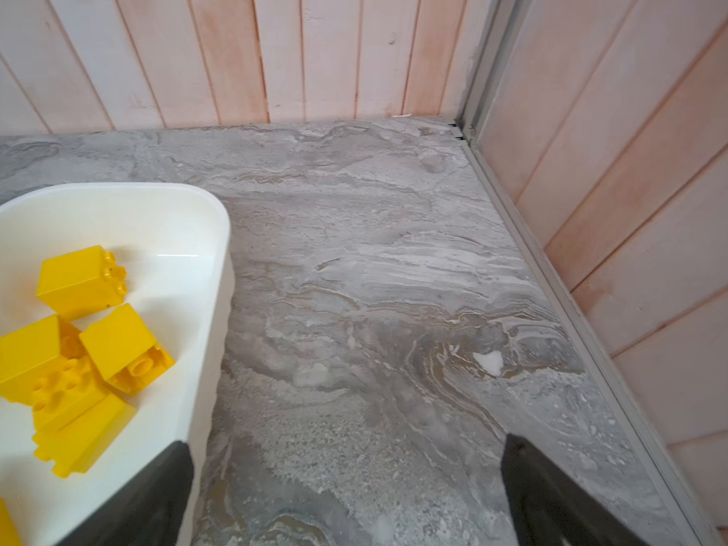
Question: Q: fingertip offset to the white tub at 161,226 in gripper frame (centimetres)? Use a full sentence.
Answer: To bring the fingertips to the white tub at 161,226, the gripper must move 13.9 cm left, 0.8 cm up and 17.9 cm forward.

Question: Is the yellow brick at 130,358 to the gripper's left or to its right? Use a full sentence.
Answer: In the photo, the yellow brick at 130,358 is found to the left of the gripper.

Question: Could you tell me how far to the left or right the yellow lego at 79,285 is from the fingers (centimetres)? Use a full sentence.
Answer: For the fingers to line up with the yellow lego at 79,285, the hand should shift 18.3 cm left.

Question: Need depth of the yellow brick at 130,358 from the camera. (Unit: centimetres) Use a full sentence.
Answer: The camera is separated from the yellow brick at 130,358 by 19.3 cm.

